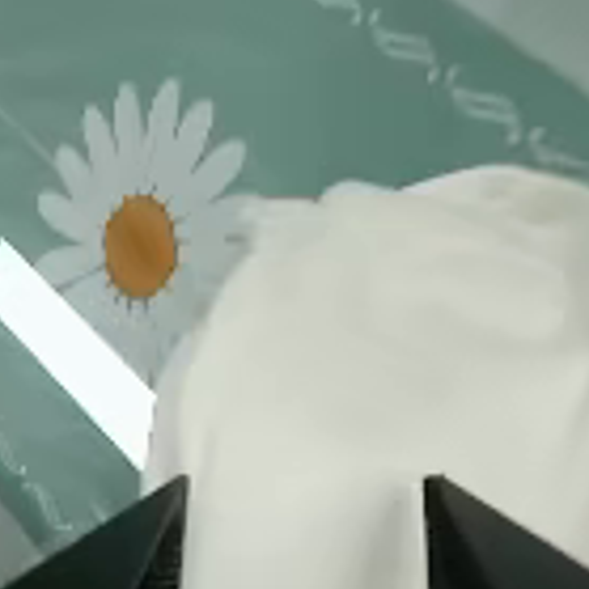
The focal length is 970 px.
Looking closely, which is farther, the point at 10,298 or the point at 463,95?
the point at 10,298

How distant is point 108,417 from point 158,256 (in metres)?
0.075

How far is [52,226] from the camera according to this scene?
1.429 feet

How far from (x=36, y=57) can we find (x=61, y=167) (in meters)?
0.052

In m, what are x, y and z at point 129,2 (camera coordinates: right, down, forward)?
(-0.067, -0.119, 0.400)

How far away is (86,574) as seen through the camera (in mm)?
143

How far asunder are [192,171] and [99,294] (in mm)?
74

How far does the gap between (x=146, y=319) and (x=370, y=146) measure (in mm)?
126

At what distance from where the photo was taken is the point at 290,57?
35.1 centimetres

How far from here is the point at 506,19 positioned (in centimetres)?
30.1

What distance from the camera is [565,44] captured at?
29.0cm

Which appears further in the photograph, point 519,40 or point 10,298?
point 10,298

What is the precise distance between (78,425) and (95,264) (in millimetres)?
71

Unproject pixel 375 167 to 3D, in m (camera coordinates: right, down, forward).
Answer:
(0.027, -0.043, 0.331)

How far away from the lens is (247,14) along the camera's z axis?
0.363 m

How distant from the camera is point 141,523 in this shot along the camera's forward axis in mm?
166

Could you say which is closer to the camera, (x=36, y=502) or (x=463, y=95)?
(x=463, y=95)

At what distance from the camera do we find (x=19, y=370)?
1.468 feet

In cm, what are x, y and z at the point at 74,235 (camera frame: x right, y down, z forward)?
(-9.7, -2.6, 42.7)

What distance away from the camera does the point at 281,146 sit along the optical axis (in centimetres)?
35.4

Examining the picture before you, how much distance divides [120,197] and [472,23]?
16.8 cm
